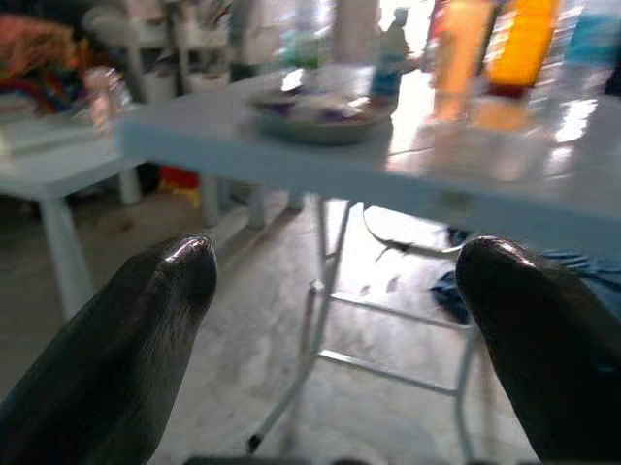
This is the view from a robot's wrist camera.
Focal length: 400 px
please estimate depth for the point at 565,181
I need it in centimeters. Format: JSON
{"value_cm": 38}
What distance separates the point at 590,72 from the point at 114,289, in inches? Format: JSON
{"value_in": 23}
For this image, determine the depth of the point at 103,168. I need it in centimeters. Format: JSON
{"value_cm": 106}
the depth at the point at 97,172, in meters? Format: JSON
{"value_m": 1.05}
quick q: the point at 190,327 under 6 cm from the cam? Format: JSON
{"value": false}
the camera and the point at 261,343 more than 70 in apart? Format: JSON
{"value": false}
